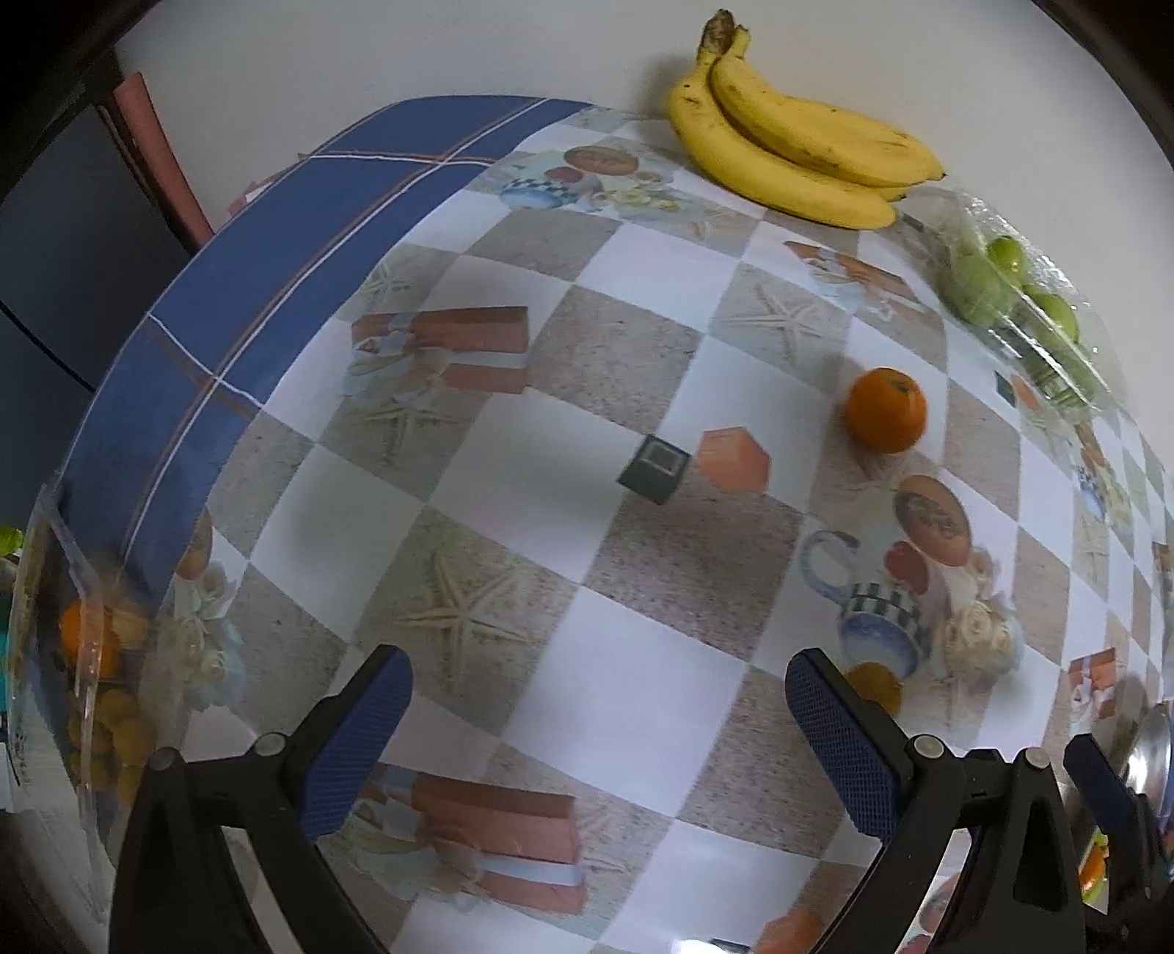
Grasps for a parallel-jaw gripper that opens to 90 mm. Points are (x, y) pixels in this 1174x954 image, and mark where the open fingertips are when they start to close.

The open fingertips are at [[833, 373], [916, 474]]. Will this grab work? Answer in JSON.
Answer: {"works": true}

